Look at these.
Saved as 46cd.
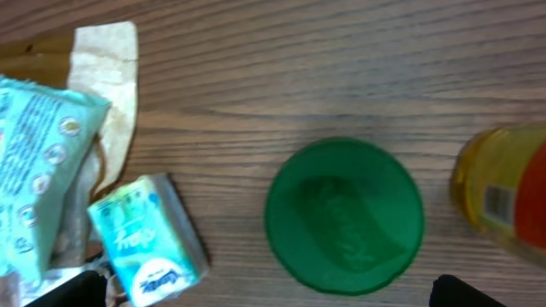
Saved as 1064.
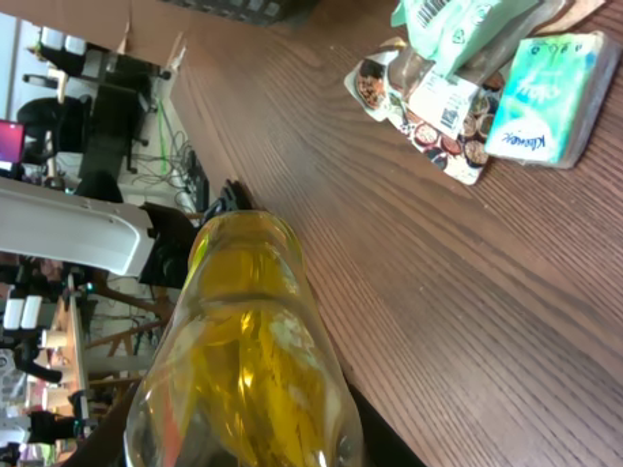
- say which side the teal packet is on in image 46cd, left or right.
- Left
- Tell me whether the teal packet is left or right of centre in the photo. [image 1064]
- Right
